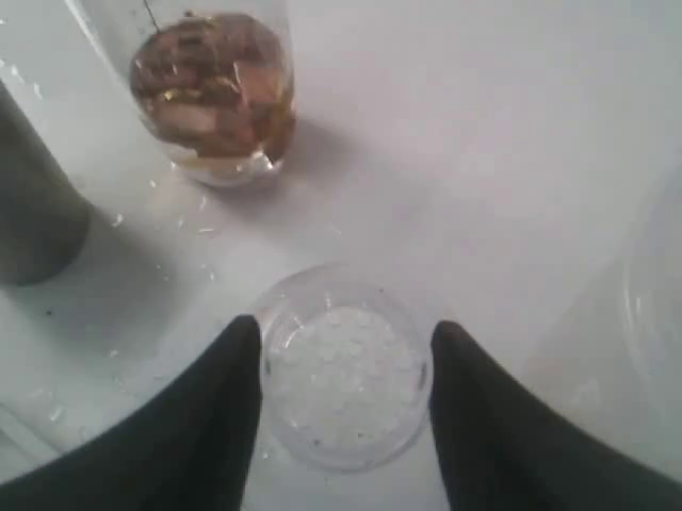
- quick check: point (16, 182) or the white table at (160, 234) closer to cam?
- Point (16, 182)
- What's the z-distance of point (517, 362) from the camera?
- 24 centimeters
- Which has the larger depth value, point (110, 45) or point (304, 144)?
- Point (304, 144)
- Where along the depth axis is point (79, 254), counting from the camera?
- 27 centimeters
